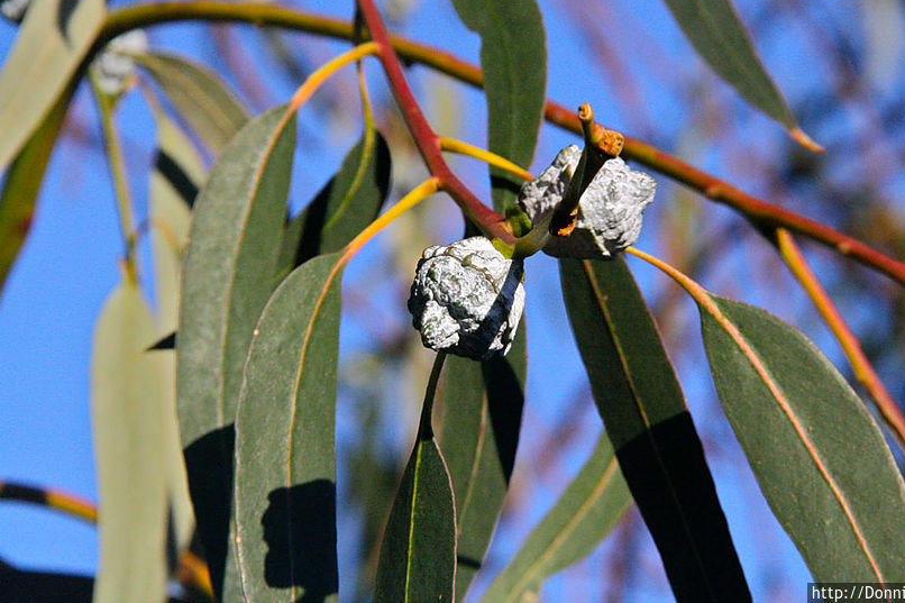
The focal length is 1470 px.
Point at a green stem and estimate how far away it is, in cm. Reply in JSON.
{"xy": [567, 121], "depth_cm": 29.4}
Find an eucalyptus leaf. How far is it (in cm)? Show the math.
Location: (813, 449)
Opposite edges: (710, 294), (898, 579)
Apparent size = √((898 - 710)² + (579 - 294)²) = 341 px
Real size ≈ 5.4 cm
Depth = focal length × real size / apparent size = 1470 × 5.4 / 341 = 23.3 cm
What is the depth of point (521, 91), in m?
0.276
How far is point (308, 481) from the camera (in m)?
0.226
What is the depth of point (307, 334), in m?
0.232
